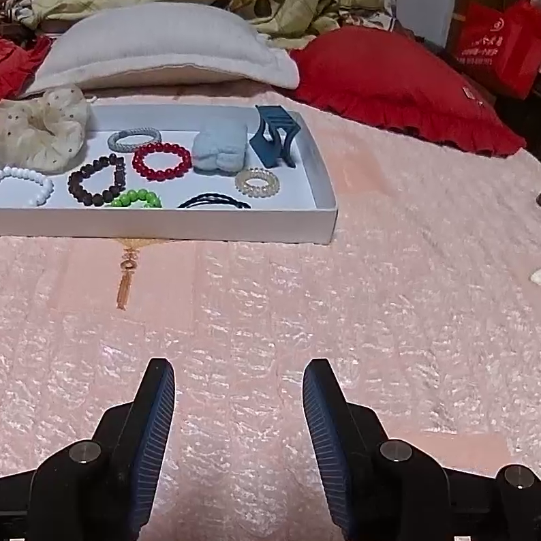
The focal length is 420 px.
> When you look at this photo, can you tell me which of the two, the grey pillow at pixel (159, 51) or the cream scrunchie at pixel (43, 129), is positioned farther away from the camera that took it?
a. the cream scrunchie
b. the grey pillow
b
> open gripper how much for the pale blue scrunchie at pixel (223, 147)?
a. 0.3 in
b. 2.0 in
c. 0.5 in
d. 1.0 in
b
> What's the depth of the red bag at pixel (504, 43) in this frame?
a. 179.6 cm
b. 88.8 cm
b
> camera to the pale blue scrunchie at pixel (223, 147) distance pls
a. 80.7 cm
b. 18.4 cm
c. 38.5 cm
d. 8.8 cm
c
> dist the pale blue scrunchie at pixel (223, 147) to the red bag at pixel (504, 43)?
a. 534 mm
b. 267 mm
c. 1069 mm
c
